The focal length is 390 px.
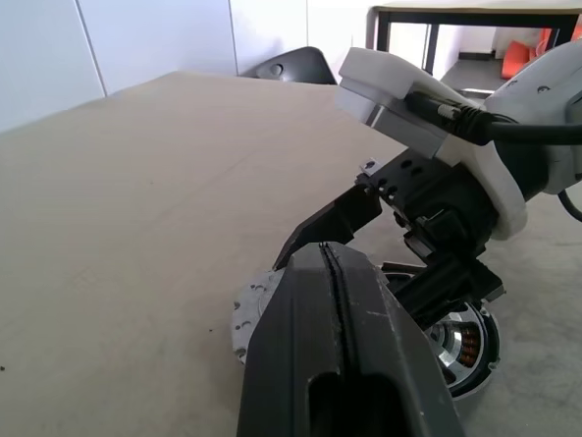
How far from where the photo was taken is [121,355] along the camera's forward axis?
221 millimetres

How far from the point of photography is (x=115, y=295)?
0.264 metres

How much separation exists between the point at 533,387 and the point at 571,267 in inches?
4.55

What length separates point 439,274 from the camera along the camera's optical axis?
6.84 inches

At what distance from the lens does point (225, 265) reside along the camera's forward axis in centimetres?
28.6

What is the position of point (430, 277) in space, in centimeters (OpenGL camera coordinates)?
(6.1, -2.6, -17.0)

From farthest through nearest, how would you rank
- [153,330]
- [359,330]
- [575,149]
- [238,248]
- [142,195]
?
[142,195] → [238,248] → [153,330] → [575,149] → [359,330]

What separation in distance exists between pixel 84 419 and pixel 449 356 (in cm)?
18.9

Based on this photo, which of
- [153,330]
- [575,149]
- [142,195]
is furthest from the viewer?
[142,195]

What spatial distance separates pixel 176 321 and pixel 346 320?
0.198 m

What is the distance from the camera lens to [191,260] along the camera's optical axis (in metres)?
0.292

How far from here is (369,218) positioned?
0.228 meters

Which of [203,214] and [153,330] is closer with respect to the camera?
[153,330]

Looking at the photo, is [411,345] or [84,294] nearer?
[411,345]

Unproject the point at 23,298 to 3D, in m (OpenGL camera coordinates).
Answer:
(-0.190, -0.057, -0.270)

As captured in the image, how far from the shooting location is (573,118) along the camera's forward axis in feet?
0.570

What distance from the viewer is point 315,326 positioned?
2.51 inches

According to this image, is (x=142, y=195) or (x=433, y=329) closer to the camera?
(x=433, y=329)

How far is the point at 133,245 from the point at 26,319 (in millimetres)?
89

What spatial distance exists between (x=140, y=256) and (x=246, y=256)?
0.083m

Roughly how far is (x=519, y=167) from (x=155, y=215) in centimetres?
28.6

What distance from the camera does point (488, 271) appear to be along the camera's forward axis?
6.81 inches

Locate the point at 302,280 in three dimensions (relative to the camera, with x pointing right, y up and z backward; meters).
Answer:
(0.002, -0.012, -0.076)
